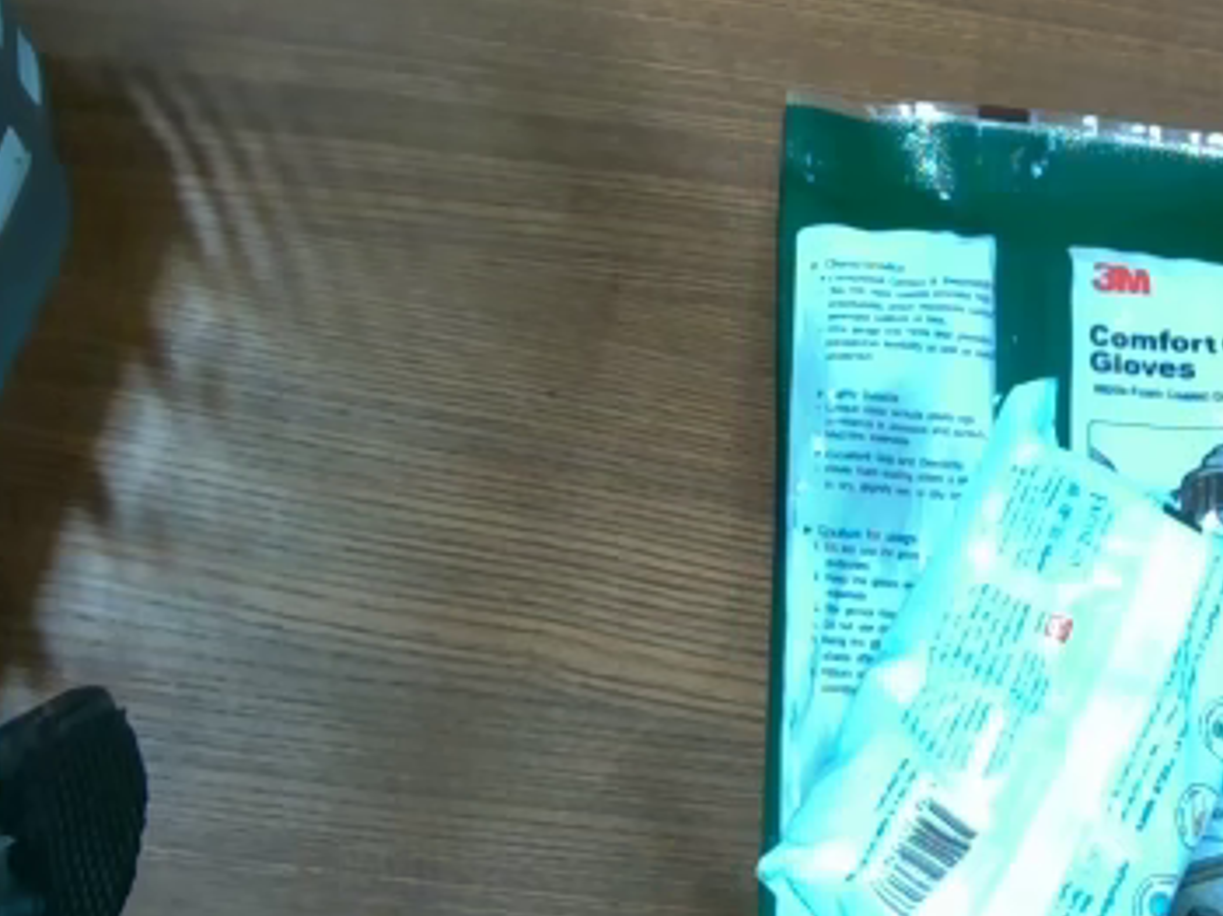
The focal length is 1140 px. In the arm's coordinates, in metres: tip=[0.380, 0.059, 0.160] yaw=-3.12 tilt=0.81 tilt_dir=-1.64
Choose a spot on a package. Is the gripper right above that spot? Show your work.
Package: pixel (1004, 805)
Going straight down, the gripper lands at: (655, 758)
Gap right in the image ≈ 0.068 m
Gap up in the image ≈ -0.008 m
Image right, in the arm's axes = (cos(yaw), sin(yaw)) = (cos(-3.12), sin(-3.12)) = (-1.000, -0.022)
Image up, in the arm's axes = (-sin(yaw), cos(yaw)) = (0.022, -1.000)
Move = gap right × image right + gap up × image up = 0.068 × (-1.000, -0.022) + (-0.008) × (0.022, -1.000) = (-0.068, 0.007) m
New position = tip + move = (0.380, 0.059) + (-0.068, 0.007) = (0.312, 0.066) m
Distance to move = √((-0.068)² + 0.007²) = 0.068 m
Lined up (within 0.02 m)? 0.068 ≥ 0.02, so no
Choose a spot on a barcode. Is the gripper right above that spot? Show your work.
Barcode: pixel (934, 840)
Going straight down, the gripper lands at: (655, 758)
Gap right in the image ≈ 0.055 m
Gap up in the image ≈ -0.015 m
Image right, in the arm's axes = (cos(yaw), sin(yaw)) = (cos(-3.12), sin(-3.12)) = (-1.000, -0.022)
Image up, in the arm's axes = (-sin(yaw), cos(yaw)) = (0.022, -1.000)
Move = gap right × image right + gap up × image up = 0.055 × (-1.000, -0.022) + (-0.015) × (0.022, -1.000) = (-0.055, 0.014) m
New position = tip + move = (0.380, 0.059) + (-0.055, 0.014) = (0.325, 0.073) m
Distance to move = √((-0.055)² + 0.014²) = 0.057 m
Lined up (within 0.02 m)? 0.057 ≥ 0.02, so no
